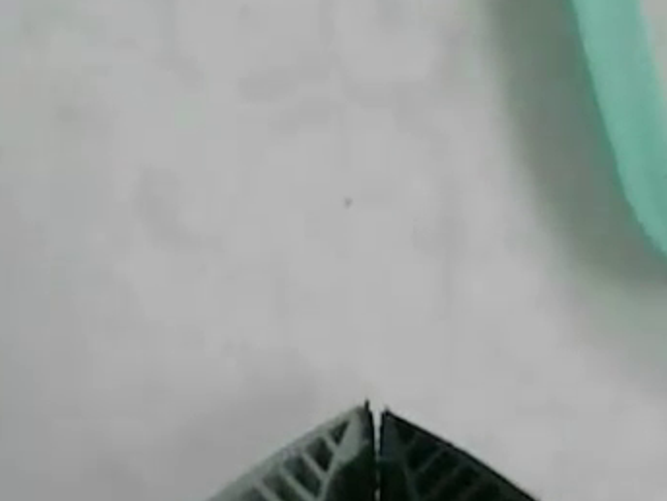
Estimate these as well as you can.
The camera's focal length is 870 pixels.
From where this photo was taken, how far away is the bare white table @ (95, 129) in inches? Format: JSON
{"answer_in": 7.4}
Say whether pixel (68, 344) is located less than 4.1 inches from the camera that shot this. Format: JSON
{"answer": false}
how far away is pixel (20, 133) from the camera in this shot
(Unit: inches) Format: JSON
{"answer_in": 7.5}
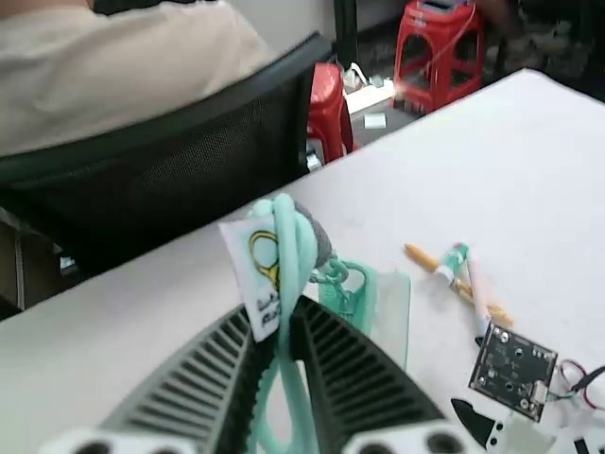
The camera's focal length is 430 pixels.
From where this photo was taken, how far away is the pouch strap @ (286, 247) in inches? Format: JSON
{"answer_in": 4.9}
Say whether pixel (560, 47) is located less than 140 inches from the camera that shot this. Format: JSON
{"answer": true}
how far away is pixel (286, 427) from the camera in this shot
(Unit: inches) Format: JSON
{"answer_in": 15.7}
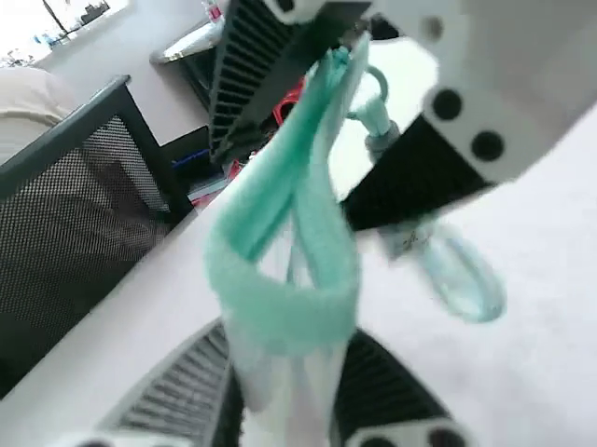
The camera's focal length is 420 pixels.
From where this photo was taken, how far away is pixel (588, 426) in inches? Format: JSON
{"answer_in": 7.7}
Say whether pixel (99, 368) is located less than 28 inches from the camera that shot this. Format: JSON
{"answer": true}
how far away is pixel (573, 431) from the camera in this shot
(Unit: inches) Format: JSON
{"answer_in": 7.7}
